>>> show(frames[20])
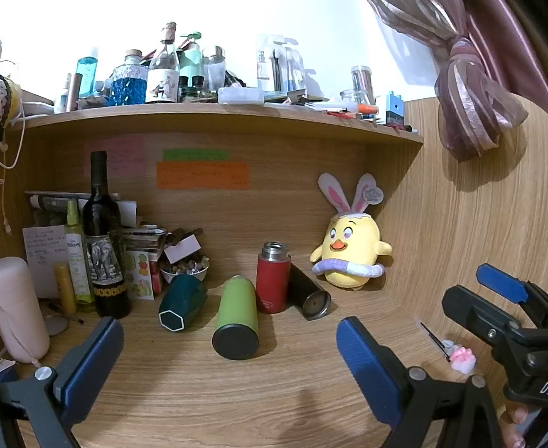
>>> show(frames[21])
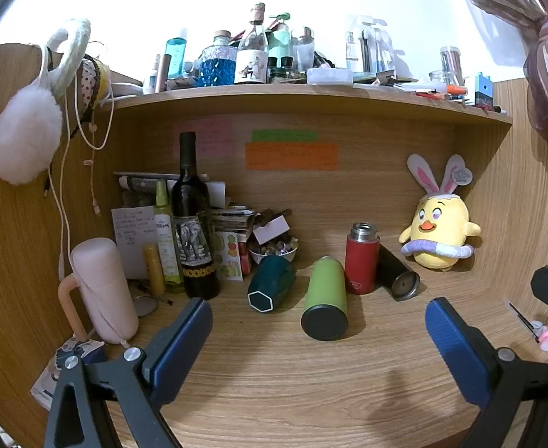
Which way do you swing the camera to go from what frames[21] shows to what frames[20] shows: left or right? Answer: right
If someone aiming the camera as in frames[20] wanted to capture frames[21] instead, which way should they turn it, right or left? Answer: left
